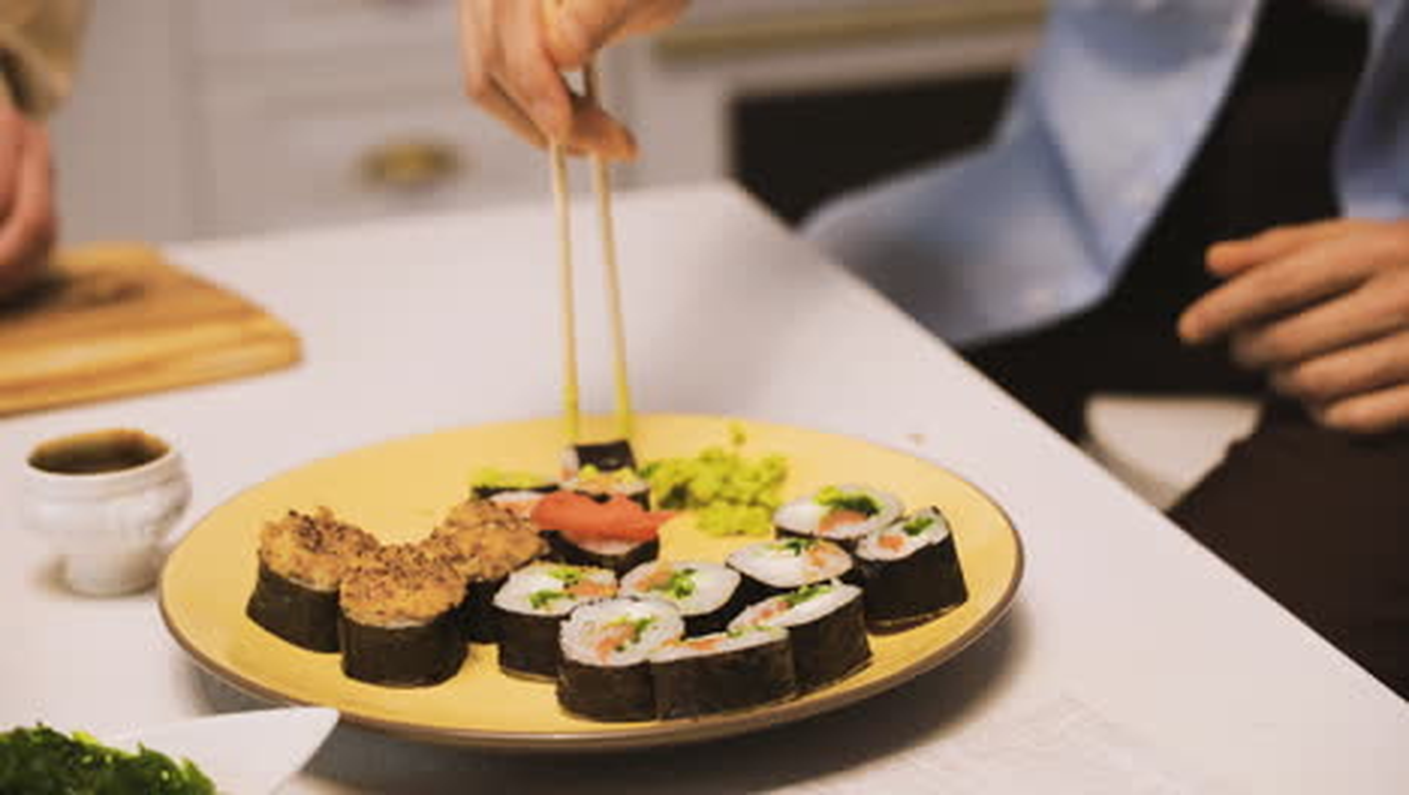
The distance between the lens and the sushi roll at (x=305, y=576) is 33.9 inches.
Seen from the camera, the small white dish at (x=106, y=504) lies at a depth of 36.4 inches.
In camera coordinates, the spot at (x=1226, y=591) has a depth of 35.6 inches.
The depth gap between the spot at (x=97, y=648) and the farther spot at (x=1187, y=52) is 16.3 inches.
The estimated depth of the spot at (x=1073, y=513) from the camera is 38.2 inches.
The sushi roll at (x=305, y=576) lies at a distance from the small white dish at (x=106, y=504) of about 3.9 inches.
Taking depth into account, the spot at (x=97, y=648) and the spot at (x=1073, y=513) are 13.3 inches apart.
